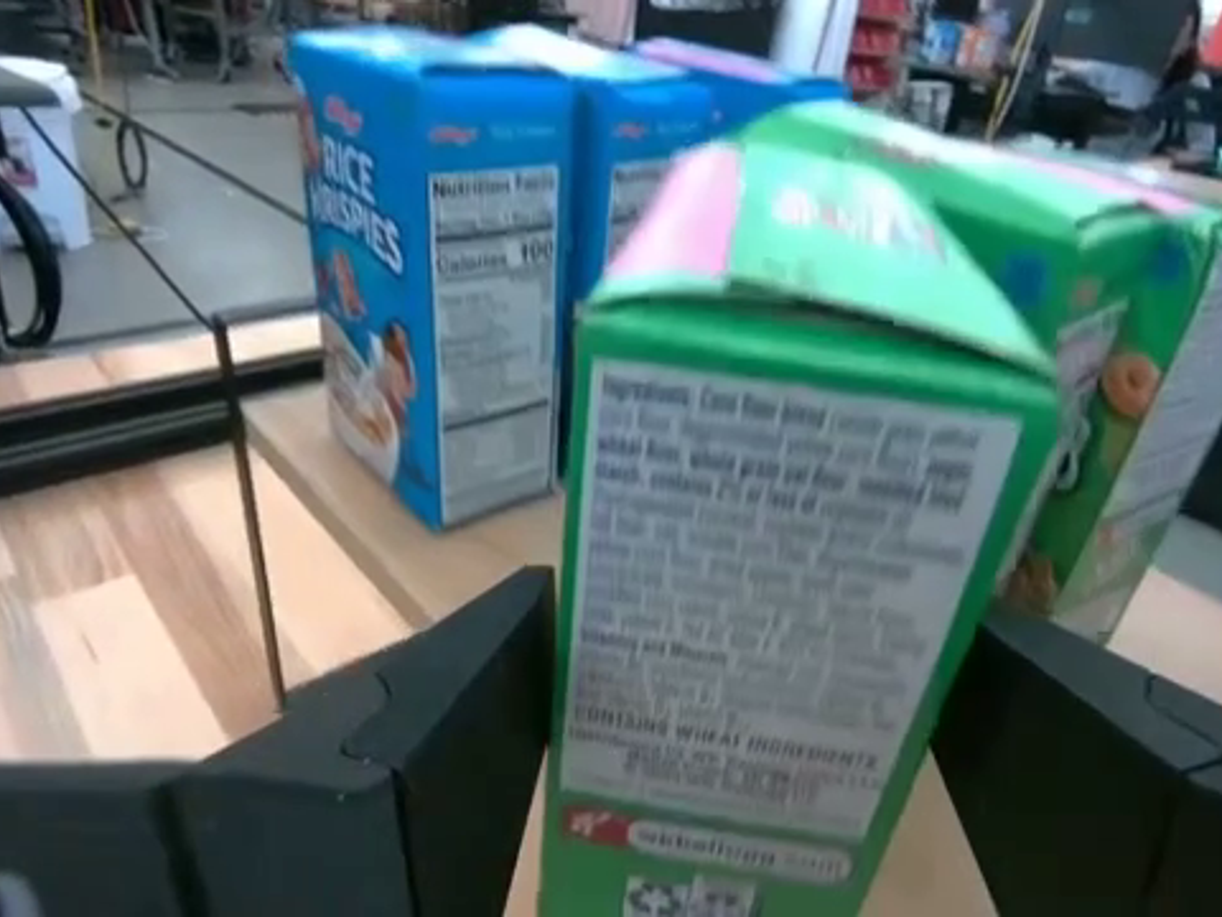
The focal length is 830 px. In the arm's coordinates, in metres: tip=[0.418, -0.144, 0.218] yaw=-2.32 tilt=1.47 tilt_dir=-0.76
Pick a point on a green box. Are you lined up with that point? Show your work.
Green box: pixel (790, 513)
Going straight down, the gripper lands at: (739, 606)
Offset right in the picture ≈ 0.000 m
Offset up in the picture ≈ -0.018 m (measured in the arm's xy plane; from this camera angle, the point appears above the landing spot)
Picture right, in the arm's axes = (cos(yaw), sin(yaw)) = (cos(-2.32), sin(-2.32)) = (-0.681, -0.732)
Picture up, in the arm's axes = (-sin(yaw), cos(yaw)) = (0.732, -0.681)
Move = offset right × picture right + offset up × picture up = 0.000 × (-0.681, -0.732) + (-0.018) × (0.732, -0.681) = (-0.013, 0.012) m
New position = tip + move = (0.418, -0.144) + (-0.013, 0.012) = (0.405, -0.132) m
Distance to move = √((-0.013)² + 0.012²) = 0.018 m
Lined up (within 0.02 m)? 0.018 < 0.02, so yes
